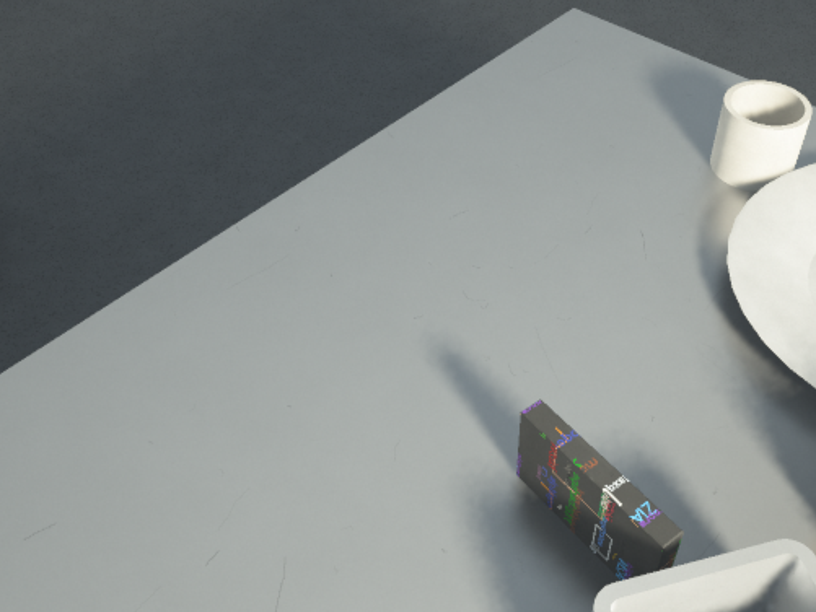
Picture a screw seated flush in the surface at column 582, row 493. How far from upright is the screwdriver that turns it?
About 90 deg

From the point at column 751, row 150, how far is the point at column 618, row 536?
About 33.3 cm

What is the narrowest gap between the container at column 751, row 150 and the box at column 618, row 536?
About 29.1 cm

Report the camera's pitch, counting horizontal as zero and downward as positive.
About 46 deg

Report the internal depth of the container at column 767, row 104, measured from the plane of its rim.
About 5.2 cm

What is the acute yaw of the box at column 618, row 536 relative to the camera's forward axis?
About 33 deg

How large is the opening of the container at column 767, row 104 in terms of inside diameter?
About 5.3 cm

